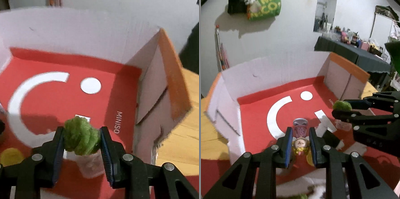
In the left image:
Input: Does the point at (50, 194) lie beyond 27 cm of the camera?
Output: No.
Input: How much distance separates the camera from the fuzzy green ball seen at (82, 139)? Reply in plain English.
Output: Somewhere near 9.9 cm.
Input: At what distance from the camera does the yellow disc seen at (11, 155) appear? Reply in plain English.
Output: About 12.6 cm.
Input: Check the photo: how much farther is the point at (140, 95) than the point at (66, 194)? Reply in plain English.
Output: Depth difference is 8.2 cm.
